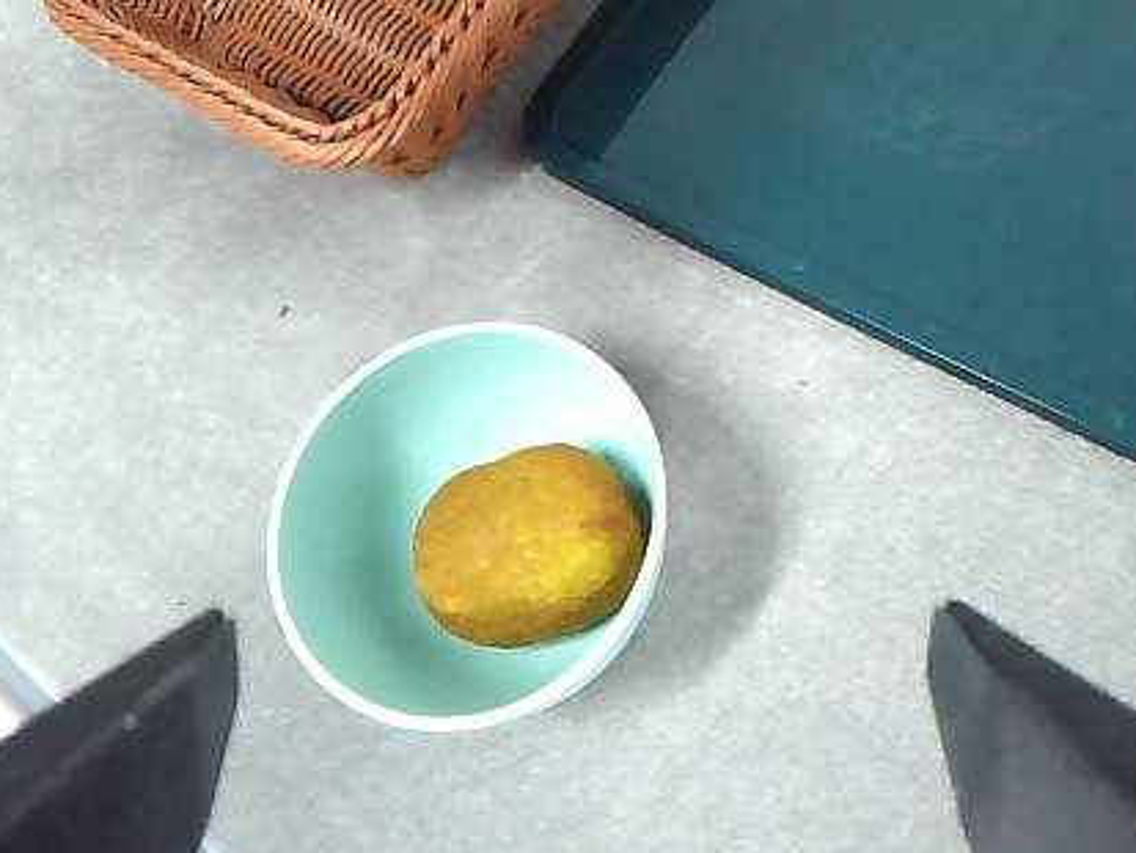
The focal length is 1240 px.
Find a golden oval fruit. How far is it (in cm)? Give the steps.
Position in the image: (529, 543)
Edge pixels: (420, 590), (635, 506)
Size in pixels = √((635 - 420)² + (590 - 506)²) = 231 px
Real size ≈ 6.8 cm
Distance from the camera = focal length · real size / size in pixels = 1240 · 6.8 / 231 = 36.5 cm
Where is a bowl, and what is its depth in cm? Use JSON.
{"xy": [342, 518], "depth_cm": 38.3}
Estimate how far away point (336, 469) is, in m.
0.383
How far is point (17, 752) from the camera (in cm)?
9.2
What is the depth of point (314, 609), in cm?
35.8
